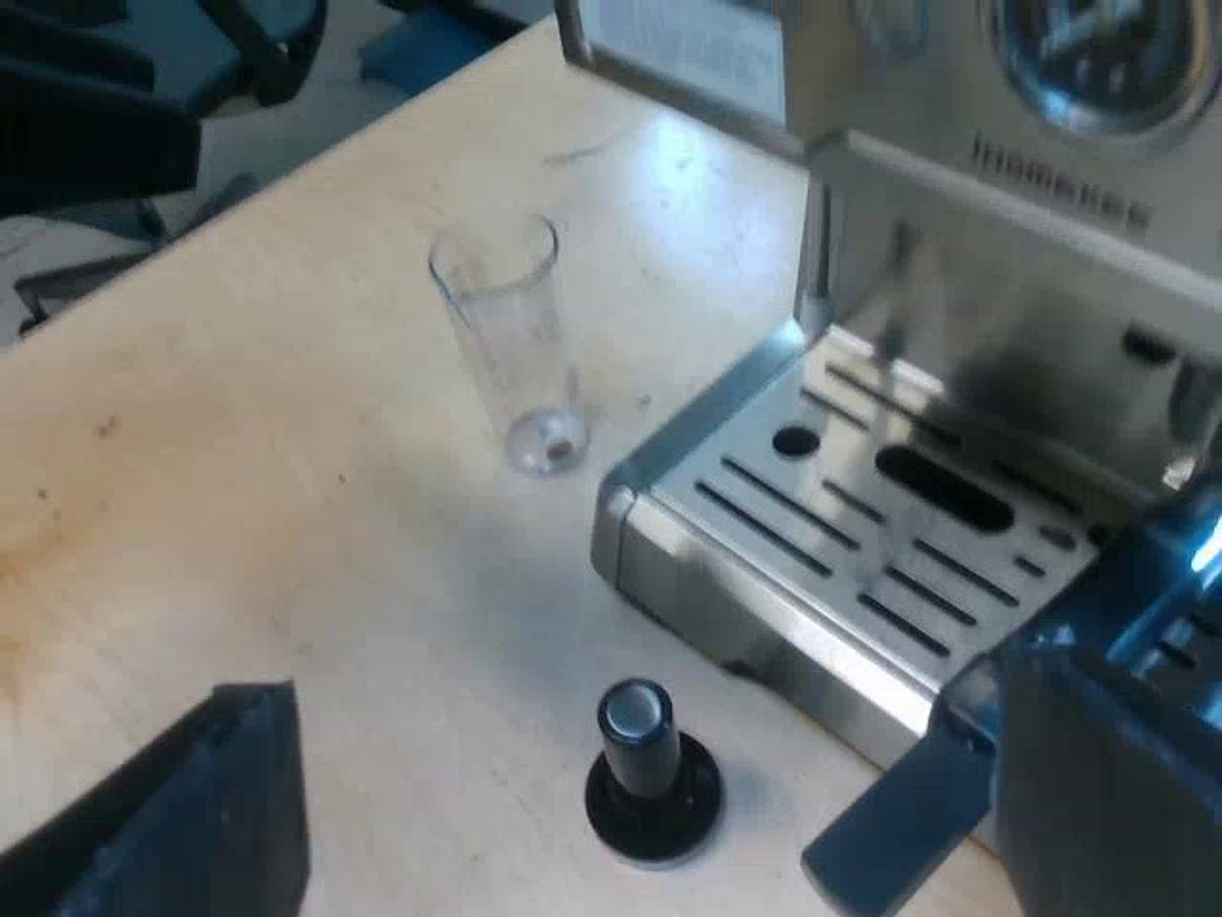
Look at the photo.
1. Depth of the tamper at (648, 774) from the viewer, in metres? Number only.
0.39
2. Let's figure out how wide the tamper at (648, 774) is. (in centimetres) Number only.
5
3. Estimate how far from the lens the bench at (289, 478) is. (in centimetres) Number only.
56
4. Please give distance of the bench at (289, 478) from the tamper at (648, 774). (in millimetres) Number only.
256
